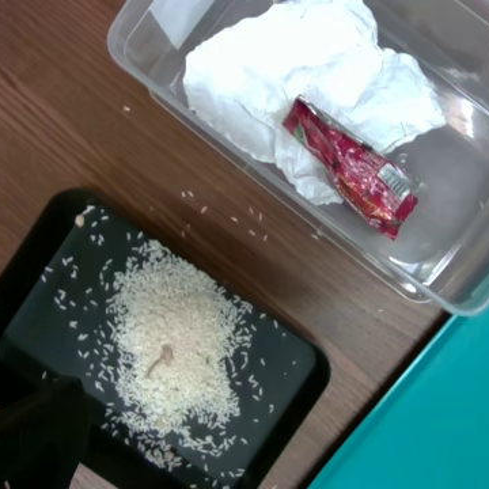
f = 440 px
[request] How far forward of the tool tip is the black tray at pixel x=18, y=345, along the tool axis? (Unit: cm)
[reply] 24.2
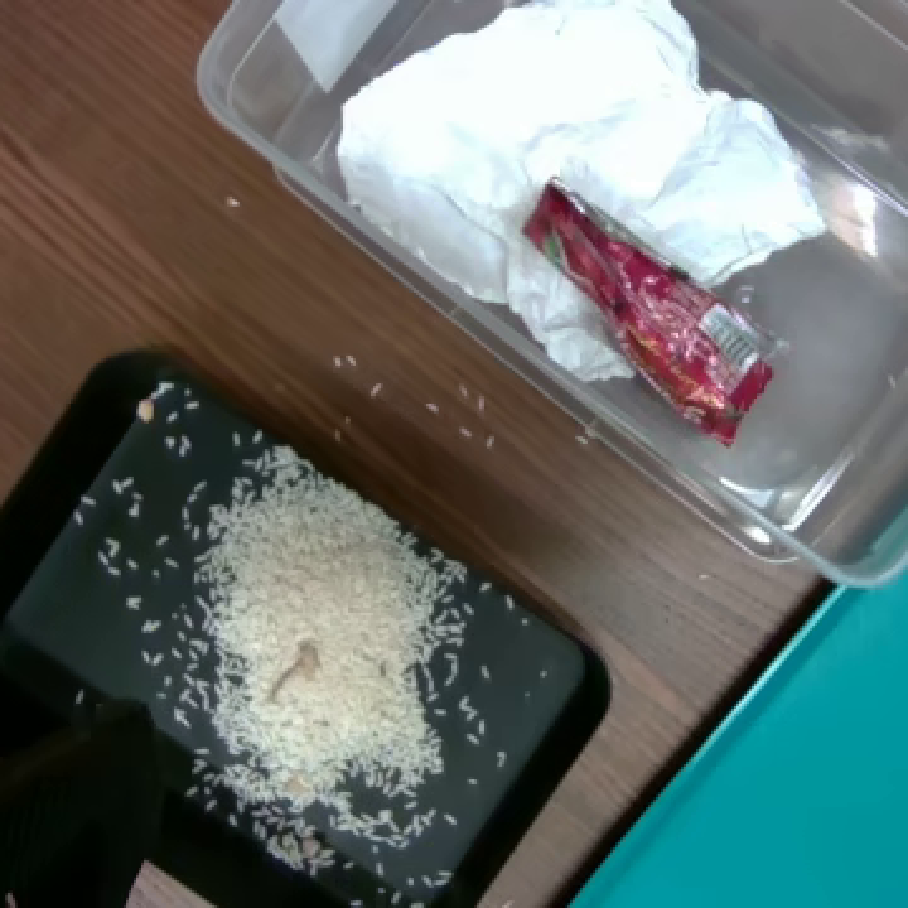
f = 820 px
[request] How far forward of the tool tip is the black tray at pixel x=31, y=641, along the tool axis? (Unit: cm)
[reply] 24.2
